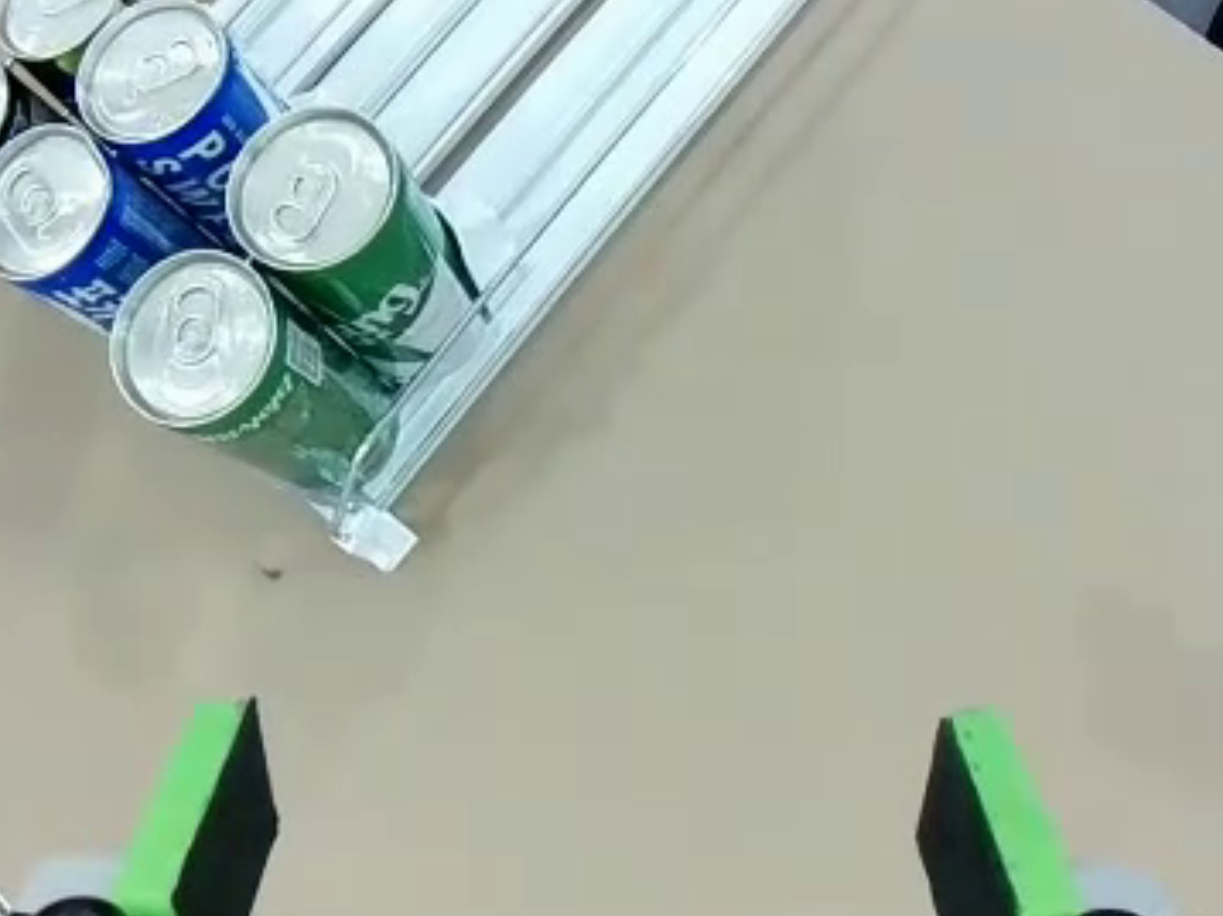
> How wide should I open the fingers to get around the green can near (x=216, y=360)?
4.4 cm.
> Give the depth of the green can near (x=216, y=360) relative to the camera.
33.6 cm.
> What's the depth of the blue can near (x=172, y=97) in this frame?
35.8 cm.
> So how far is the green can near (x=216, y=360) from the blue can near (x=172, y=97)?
8.8 cm.
